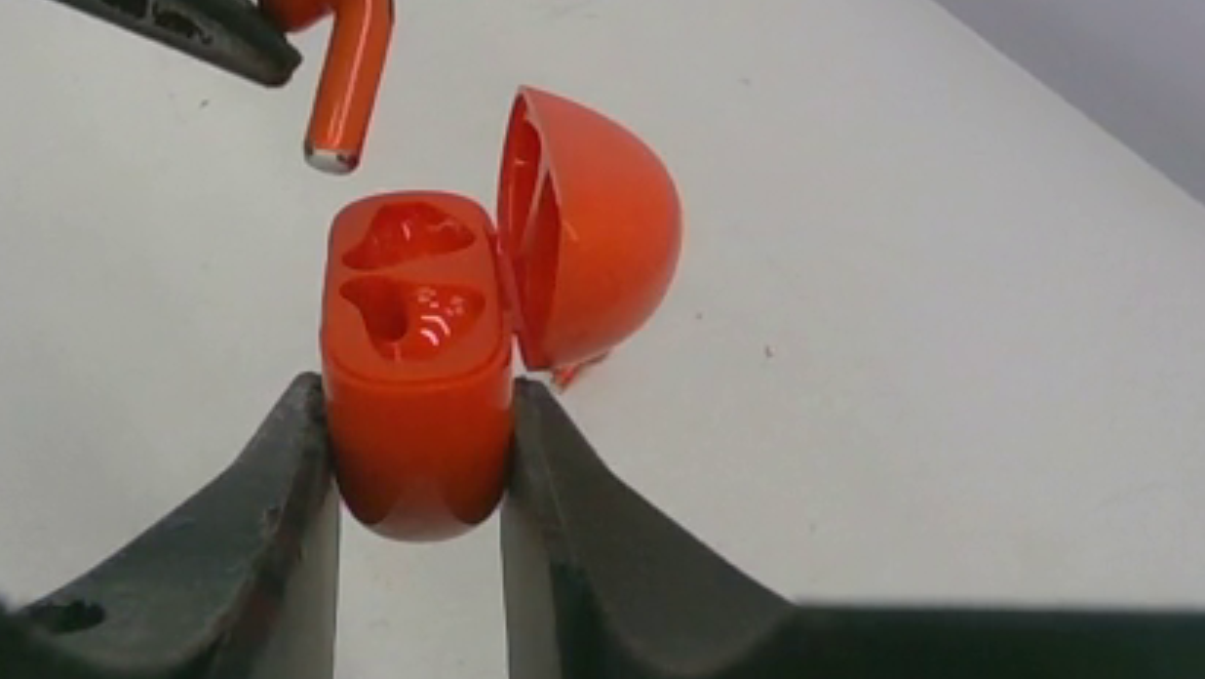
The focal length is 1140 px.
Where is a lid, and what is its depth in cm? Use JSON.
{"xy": [586, 194], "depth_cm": 11.2}
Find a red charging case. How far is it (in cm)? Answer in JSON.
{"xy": [428, 288], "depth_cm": 12.7}
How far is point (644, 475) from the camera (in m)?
0.366
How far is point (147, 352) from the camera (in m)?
0.361
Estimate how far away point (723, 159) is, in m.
0.495
